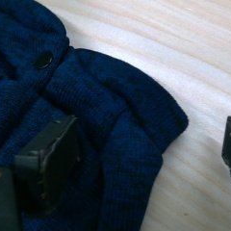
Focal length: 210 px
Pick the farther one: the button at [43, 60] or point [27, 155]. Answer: button at [43, 60]
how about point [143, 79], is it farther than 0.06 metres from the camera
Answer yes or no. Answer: Yes.
